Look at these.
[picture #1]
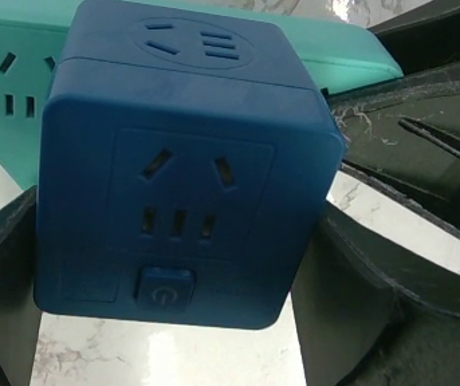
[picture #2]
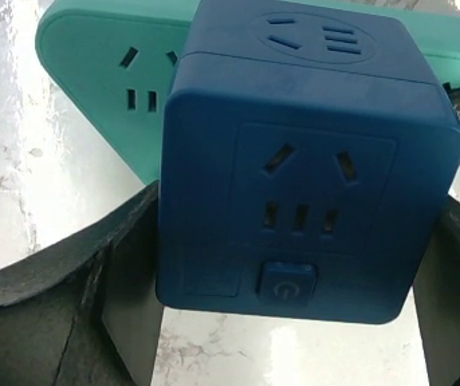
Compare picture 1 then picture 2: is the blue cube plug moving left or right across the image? Right
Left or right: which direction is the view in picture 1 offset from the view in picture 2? Right
